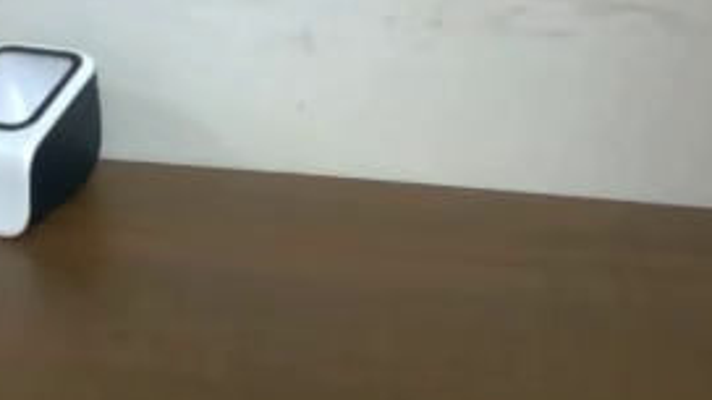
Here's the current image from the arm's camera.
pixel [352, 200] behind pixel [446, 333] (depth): 5.9 in
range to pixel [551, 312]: 19.0 in
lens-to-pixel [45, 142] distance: 20.2 in
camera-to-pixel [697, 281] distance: 20.8 in
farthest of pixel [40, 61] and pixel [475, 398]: pixel [40, 61]
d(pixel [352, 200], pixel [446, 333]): 6.8 in
